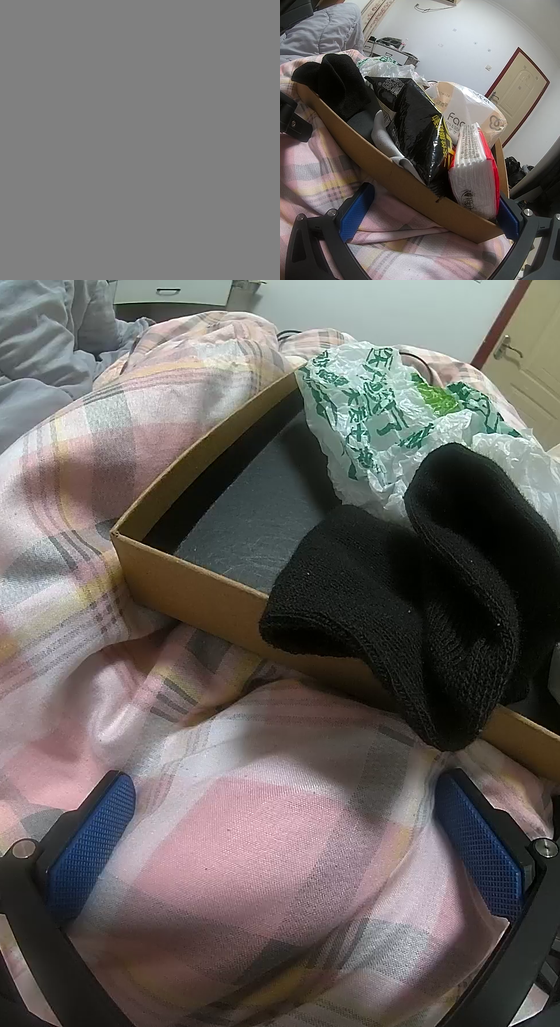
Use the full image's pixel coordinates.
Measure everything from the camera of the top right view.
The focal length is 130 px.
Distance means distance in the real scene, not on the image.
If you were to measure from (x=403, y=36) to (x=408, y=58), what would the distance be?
29.95 inches

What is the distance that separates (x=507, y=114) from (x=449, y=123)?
253.5 cm

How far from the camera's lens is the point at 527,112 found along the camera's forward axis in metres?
1.972

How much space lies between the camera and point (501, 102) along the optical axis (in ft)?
6.832

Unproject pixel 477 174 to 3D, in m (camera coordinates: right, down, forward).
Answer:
(0.035, 0.021, 0.074)

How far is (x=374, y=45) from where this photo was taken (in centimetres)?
170.5

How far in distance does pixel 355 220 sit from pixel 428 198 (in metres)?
0.055

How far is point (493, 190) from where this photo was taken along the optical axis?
7.3 cm

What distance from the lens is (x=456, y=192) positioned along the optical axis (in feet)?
0.271

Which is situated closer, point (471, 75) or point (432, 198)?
point (432, 198)

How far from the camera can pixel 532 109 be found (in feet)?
6.297

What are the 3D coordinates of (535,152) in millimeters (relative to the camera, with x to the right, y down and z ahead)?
(1796, 164, 1506)

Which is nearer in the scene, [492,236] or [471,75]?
[492,236]

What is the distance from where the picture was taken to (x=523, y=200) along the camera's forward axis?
102.4 cm

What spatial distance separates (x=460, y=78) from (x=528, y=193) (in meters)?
2.066

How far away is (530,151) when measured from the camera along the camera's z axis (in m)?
1.626

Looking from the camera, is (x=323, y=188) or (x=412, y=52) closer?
(x=323, y=188)
